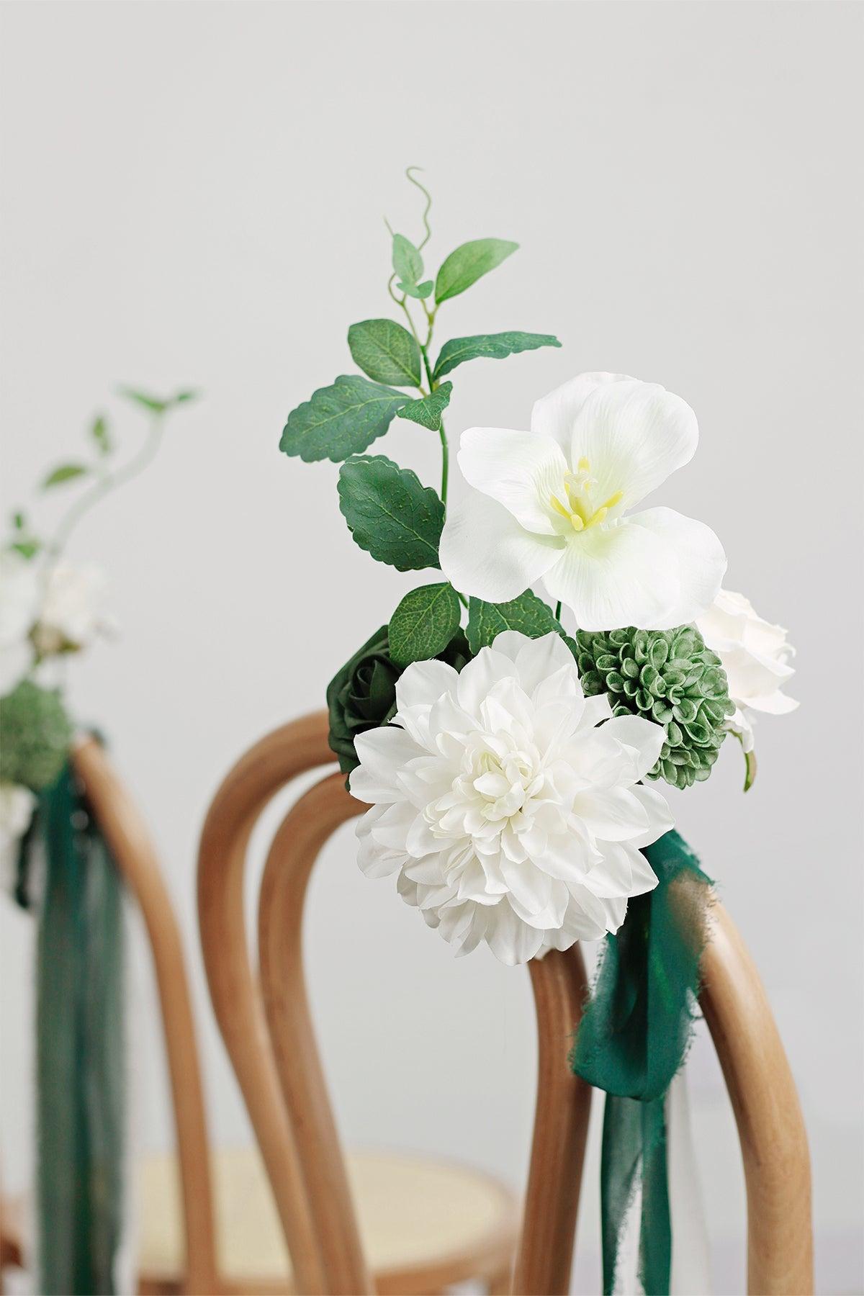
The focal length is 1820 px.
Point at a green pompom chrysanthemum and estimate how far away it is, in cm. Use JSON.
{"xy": [664, 693], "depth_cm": 72.6}
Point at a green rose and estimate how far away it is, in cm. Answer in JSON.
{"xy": [372, 691], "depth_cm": 76.9}
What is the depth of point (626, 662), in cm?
73.2
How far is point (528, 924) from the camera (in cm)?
71.2
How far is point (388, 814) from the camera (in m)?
0.720
